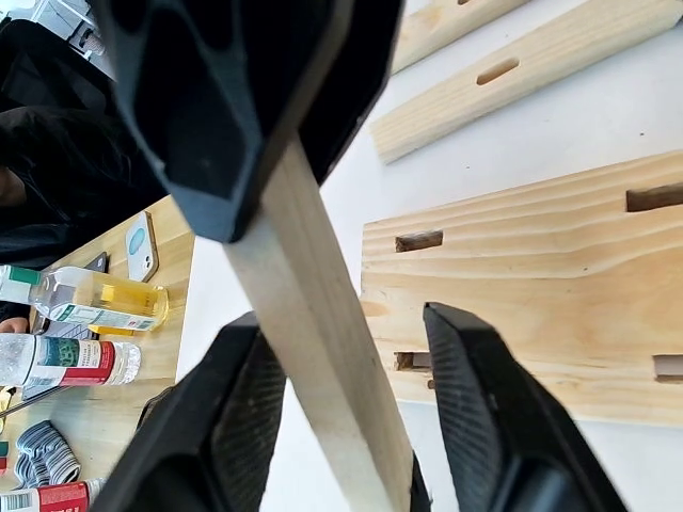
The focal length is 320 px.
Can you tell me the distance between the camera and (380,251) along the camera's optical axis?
0.823 ft

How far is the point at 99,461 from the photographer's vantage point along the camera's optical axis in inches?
19.53

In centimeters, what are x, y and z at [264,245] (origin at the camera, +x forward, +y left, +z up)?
(6.3, 1.7, 0.7)

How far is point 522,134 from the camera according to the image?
0.786ft

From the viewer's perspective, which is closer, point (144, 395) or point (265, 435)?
point (265, 435)

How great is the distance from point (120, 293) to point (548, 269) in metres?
0.522

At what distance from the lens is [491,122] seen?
0.256 metres

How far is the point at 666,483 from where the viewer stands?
0.504 feet

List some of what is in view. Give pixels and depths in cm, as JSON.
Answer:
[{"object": "short crossbar", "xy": [319, 351], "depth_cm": 7.0}]

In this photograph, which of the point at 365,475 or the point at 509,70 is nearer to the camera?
the point at 365,475

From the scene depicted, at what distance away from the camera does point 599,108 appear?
0.216m

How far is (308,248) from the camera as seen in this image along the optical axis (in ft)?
0.231

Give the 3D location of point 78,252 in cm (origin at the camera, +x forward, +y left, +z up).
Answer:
(77.0, 65.3, 7.0)

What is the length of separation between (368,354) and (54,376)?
0.538 meters

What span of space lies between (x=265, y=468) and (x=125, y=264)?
68.8cm

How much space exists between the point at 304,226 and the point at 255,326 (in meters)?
0.026

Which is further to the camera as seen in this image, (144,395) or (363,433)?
(144,395)

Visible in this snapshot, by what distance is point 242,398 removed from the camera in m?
0.063
